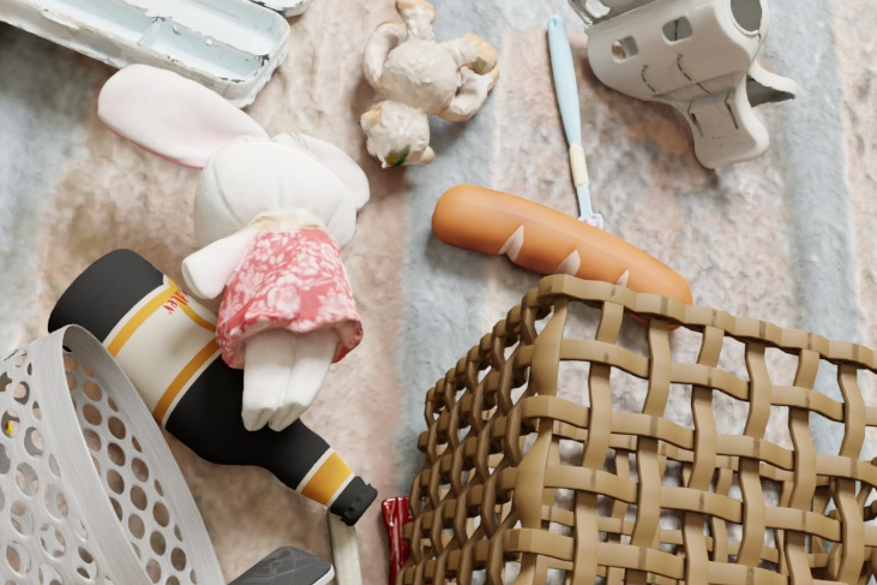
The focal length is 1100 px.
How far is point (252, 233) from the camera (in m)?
0.512
